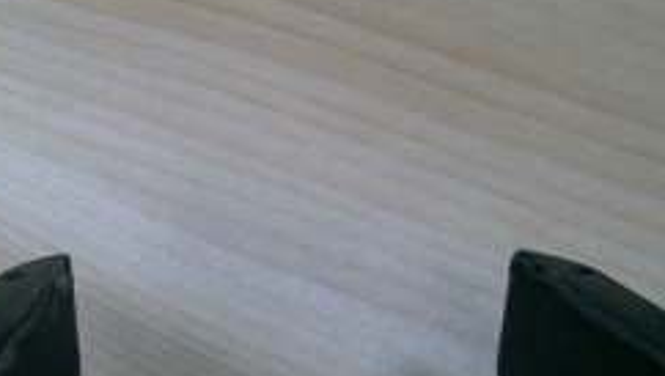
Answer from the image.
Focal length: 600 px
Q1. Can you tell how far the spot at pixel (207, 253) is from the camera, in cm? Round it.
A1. 12 centimetres

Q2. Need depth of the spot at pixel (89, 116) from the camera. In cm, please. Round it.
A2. 14 centimetres

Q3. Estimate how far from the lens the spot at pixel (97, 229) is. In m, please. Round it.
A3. 0.12 metres

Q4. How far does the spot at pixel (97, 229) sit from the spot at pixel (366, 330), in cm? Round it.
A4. 6 centimetres

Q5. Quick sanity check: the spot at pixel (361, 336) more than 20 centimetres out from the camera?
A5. no

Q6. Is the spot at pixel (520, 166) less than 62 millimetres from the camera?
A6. no

